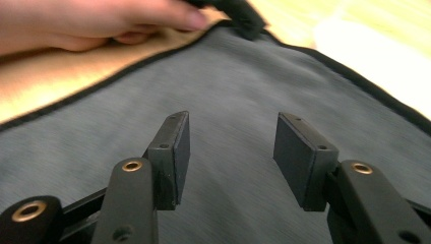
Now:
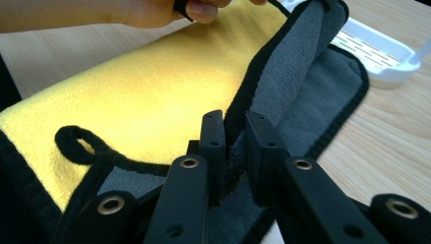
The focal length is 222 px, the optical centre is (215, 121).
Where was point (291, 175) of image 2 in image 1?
on the gripper
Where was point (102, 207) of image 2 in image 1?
on the gripper
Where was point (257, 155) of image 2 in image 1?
on the gripper
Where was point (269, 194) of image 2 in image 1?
on the gripper
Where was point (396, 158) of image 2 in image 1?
out of view
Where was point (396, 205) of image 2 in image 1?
on the gripper
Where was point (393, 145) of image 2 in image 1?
out of view
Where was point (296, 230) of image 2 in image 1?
on the gripper
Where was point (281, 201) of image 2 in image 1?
on the gripper
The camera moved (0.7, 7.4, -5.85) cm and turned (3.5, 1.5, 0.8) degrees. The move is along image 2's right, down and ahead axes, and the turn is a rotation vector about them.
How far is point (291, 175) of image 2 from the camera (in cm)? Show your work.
Match in image 1: it moves with the camera, so can't triangulate
Depth ≈ 6.5 cm
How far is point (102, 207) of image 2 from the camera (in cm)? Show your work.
Match in image 1: it moves with the camera, so can't triangulate
Depth ≈ 5.6 cm
